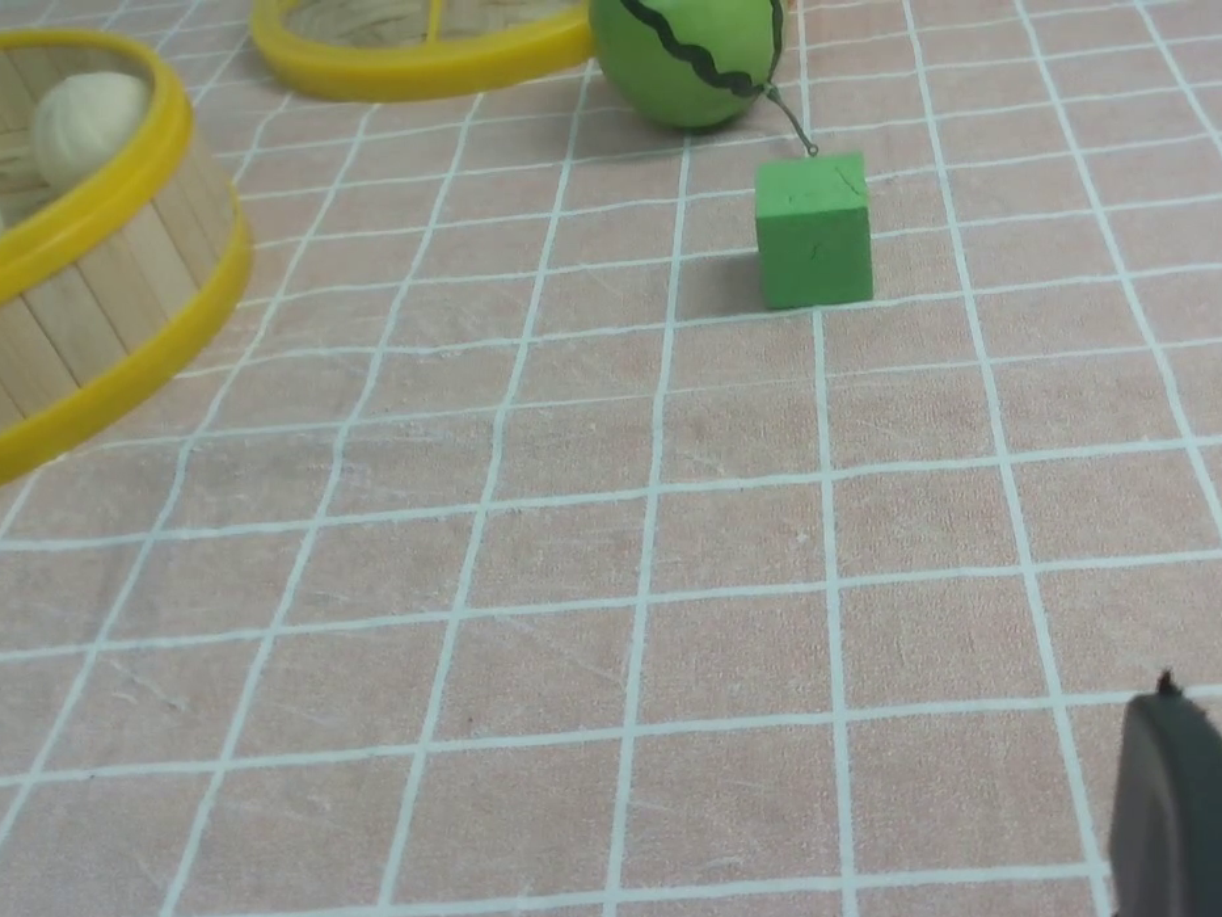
For a two-finger grasp, how wide is the green cube (cm)? Answer in a sentence.
Answer: In reality, the green cube is 3.6 centimetres wide.
What depth does the camera see the green ball at (cm)? Answer in a sentence.
Answer: The distance from the camera to the green ball is 45.1 centimetres.
Quick one: depth of the green cube (cm)? Answer in a sentence.
Answer: Measured from the camera, the green cube is 37.9 centimetres away.
How long would the green cube be if I held it up to a ruler (cm)? Answer in a sentence.
Answer: The overall length of the green cube works out to 5.1 centimetres.
